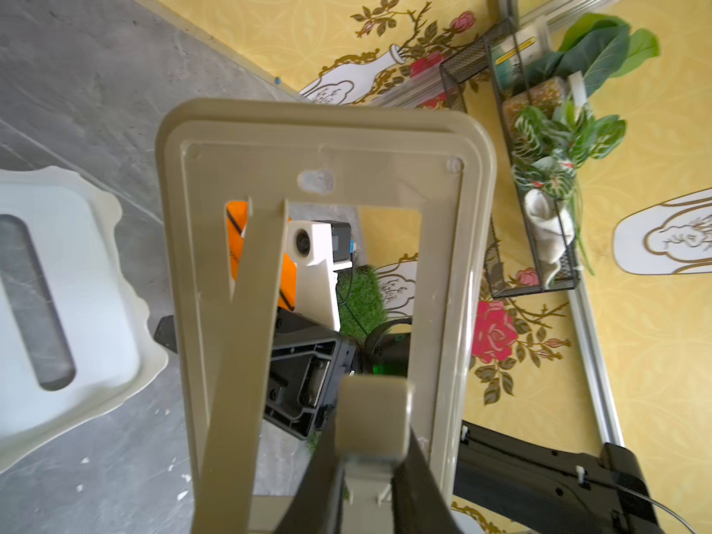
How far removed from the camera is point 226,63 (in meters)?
0.465

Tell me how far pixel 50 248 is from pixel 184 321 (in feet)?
0.810

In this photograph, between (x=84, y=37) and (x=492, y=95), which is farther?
(x=492, y=95)

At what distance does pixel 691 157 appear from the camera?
1.553ft

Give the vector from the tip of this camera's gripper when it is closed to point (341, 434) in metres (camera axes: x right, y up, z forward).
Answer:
(-0.006, 0.012, -0.028)

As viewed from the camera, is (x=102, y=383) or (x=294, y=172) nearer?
(x=294, y=172)

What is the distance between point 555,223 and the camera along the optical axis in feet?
1.578

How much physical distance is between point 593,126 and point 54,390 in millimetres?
661

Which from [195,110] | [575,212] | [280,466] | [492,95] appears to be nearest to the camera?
[195,110]

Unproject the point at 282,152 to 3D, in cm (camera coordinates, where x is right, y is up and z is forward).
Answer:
(-2.3, 3.4, 9.4)

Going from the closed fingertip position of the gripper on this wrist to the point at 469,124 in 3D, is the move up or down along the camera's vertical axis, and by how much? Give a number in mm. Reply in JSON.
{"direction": "up", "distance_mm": 89}

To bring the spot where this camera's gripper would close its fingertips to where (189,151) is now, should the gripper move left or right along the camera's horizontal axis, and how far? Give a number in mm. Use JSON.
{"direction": "left", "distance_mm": 56}

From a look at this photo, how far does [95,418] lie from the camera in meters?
0.264

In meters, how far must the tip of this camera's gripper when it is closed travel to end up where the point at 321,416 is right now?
0.118

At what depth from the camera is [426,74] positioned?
655 millimetres

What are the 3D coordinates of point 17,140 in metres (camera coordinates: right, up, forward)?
(-0.284, 0.100, 0.254)

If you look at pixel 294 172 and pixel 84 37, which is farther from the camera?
pixel 84 37

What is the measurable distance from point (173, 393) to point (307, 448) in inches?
8.57

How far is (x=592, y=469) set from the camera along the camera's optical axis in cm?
27.9

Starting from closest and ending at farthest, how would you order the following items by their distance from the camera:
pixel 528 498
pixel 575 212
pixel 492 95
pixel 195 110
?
pixel 195 110 < pixel 528 498 < pixel 575 212 < pixel 492 95

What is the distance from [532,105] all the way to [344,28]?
341 mm

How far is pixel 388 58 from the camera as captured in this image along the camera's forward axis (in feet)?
1.956

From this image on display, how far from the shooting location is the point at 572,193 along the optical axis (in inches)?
16.13

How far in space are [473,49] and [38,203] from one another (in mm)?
703

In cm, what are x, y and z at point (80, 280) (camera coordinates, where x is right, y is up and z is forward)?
(-24.4, -1.1, 27.1)

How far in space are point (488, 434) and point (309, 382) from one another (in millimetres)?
235

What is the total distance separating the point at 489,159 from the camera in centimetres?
9.1
